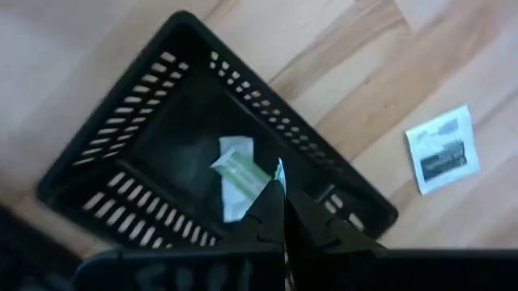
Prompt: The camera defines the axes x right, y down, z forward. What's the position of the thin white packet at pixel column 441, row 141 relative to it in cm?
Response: (13.7, -0.5, 19.8)

